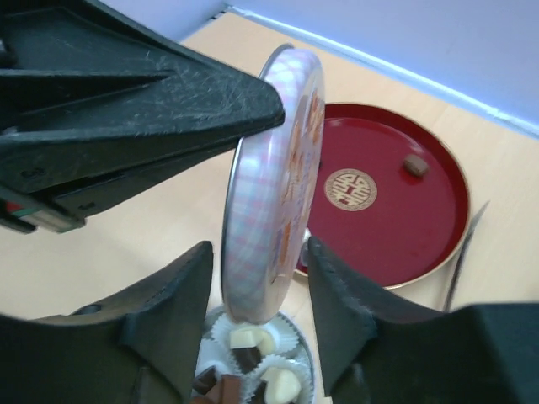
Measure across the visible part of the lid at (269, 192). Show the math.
True size ≈ 11.7 cm
Edges: (244, 321), (299, 50)
Size in the image = √((299 − 244)² + (321 − 50)²) = 277 px
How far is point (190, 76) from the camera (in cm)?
10.6
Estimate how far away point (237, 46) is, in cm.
65.9
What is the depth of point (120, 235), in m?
0.44
